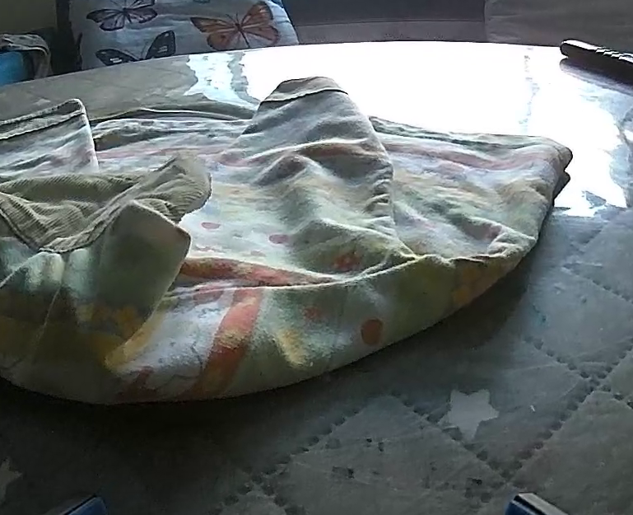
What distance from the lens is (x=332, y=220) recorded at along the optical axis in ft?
0.885

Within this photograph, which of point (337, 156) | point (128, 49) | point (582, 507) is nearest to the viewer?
point (582, 507)

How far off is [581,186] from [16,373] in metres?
0.302

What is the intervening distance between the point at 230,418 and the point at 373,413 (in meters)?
0.048

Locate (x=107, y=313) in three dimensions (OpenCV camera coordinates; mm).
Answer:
(-65, 16, 183)

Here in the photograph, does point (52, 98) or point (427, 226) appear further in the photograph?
point (52, 98)

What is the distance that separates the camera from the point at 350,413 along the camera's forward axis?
19.9 cm

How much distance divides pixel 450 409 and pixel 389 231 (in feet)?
0.323

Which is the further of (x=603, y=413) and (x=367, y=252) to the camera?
(x=367, y=252)

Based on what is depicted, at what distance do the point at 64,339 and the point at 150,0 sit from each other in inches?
65.67

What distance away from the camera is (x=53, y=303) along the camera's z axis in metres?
0.199

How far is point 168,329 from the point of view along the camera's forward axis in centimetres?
19.6

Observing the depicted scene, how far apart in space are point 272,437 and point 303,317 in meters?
0.046

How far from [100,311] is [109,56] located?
1583mm

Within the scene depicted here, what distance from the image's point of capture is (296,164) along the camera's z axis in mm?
330

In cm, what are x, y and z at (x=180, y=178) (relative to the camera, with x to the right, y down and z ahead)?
(-5.3, -3.2, 23.5)

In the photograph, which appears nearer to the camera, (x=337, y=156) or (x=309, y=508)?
(x=309, y=508)

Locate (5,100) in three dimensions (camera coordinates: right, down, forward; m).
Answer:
(-0.336, -0.183, 0.598)

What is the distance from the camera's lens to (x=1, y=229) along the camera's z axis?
0.233 meters

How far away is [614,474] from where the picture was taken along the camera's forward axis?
16.8 cm

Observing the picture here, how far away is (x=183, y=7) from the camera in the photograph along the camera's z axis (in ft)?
5.291

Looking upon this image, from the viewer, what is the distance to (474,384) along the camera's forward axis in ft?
0.678

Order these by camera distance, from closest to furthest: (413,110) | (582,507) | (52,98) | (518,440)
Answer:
(582,507)
(518,440)
(413,110)
(52,98)
